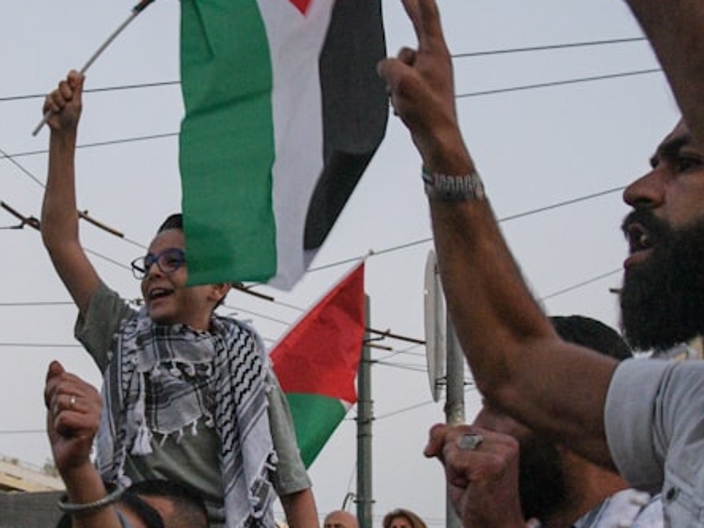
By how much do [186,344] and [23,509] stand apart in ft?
114

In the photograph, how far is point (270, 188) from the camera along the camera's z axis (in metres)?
3.98

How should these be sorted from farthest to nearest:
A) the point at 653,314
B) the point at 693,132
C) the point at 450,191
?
1. the point at 450,191
2. the point at 653,314
3. the point at 693,132

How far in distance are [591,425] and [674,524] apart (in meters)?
0.46

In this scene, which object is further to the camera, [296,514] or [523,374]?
[296,514]

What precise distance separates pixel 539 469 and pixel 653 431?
3.62 ft

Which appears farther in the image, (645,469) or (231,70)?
(231,70)

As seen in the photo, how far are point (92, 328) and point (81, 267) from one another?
0.21 m

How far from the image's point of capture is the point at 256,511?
403 centimetres

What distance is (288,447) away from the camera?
4.45m

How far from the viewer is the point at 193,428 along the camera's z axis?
13.7 ft

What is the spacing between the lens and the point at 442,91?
2586 mm

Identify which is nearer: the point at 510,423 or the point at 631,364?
the point at 631,364

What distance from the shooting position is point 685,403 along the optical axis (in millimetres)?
2083

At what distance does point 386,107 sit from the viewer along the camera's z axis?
3985 mm

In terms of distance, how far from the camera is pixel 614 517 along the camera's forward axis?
2.89 meters

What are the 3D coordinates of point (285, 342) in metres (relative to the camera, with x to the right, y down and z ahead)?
(-0.42, 0.49, 8.51)

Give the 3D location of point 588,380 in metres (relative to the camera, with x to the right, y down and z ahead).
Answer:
(0.40, 0.20, 2.36)

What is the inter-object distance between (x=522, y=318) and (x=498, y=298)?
60mm

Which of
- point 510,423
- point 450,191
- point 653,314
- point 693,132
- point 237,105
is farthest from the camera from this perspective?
point 237,105

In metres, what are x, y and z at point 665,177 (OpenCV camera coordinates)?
(0.48, -0.13, 2.16)

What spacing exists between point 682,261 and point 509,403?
52 centimetres

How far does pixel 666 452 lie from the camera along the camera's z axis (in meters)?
2.10
